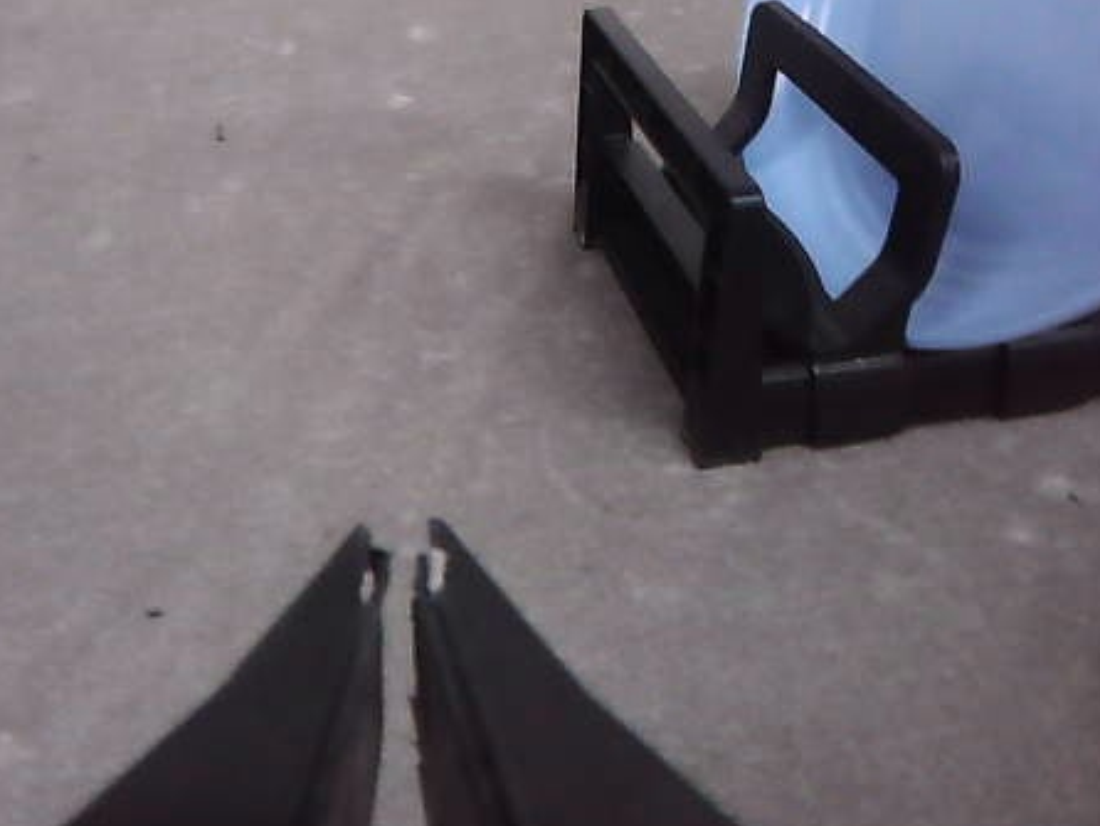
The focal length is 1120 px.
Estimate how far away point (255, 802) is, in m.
0.074
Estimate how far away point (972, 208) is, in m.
0.302
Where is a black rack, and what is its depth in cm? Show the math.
Position in the image: (775, 363)
Opposite edges: (830, 39), (894, 433)
Size in the image = sqrt((894 - 830)**2 + (433 - 39)**2) = 399 px
True size ~ 10.5 cm
Distance from the camera = focal length * true size / size in the image = 1120 * 10.5 / 399 = 29.5 cm
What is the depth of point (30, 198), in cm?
43.0
